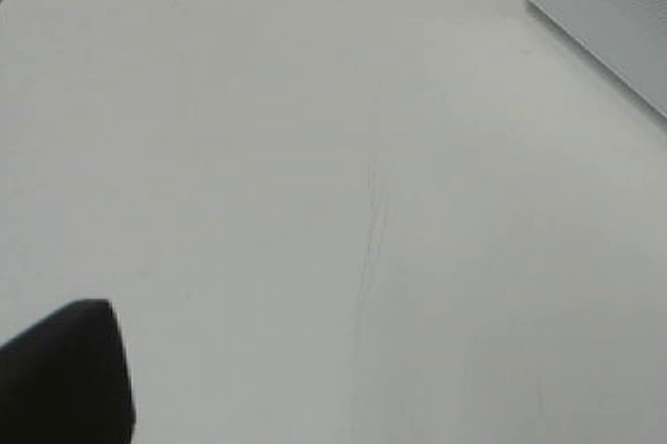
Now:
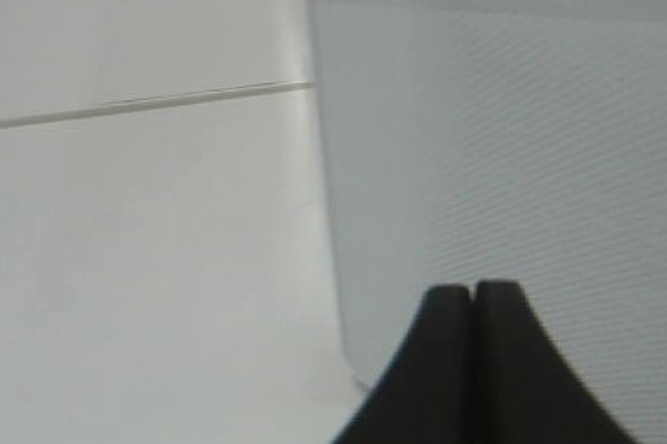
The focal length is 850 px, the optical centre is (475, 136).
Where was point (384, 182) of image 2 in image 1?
out of view
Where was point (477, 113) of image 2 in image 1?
out of view
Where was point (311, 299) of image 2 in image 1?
out of view
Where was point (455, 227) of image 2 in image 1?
out of view
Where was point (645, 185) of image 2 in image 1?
out of view
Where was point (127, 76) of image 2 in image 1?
out of view
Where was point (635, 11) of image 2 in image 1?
out of view
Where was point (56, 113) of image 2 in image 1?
out of view
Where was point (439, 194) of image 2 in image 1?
out of view
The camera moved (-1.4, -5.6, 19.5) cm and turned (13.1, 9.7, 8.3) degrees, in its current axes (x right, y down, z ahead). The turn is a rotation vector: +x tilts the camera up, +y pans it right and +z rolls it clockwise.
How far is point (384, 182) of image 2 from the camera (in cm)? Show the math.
Same point in image 1: out of view, so can't triangulate
Estimated depth: about 27.7 cm
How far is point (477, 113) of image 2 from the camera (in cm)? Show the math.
Same point in image 1: out of view, so can't triangulate
Estimated depth: about 22.8 cm
